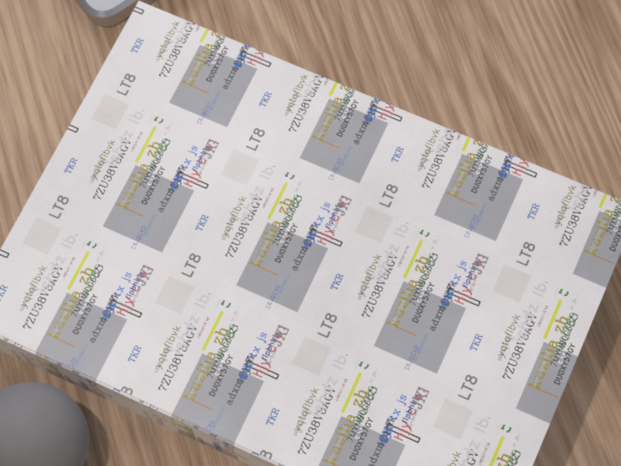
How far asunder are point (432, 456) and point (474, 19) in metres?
0.19

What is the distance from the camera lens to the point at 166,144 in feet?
1.87

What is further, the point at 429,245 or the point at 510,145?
the point at 510,145

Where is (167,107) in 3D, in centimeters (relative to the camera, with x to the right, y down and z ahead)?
(-5.6, -4.9, 57.6)

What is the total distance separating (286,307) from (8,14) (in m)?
0.18

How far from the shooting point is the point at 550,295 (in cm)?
54.9

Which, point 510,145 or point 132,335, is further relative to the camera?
point 510,145

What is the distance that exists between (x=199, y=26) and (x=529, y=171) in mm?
143

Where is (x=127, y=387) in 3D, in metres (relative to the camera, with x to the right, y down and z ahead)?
(-0.067, 0.057, 0.540)

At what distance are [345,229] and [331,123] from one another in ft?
0.14

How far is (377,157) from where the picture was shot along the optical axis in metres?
0.57

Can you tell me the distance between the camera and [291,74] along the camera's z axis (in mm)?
580

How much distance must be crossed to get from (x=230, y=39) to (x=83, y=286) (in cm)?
11.5

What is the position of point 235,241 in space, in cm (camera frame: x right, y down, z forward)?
(-2.8, 0.3, 55.8)

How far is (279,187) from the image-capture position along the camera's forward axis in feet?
1.85

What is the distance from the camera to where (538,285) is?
1.806 ft

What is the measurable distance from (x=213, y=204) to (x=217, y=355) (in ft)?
0.19

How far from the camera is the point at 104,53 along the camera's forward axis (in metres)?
0.62

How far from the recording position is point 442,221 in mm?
559

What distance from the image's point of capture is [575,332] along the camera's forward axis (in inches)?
21.43
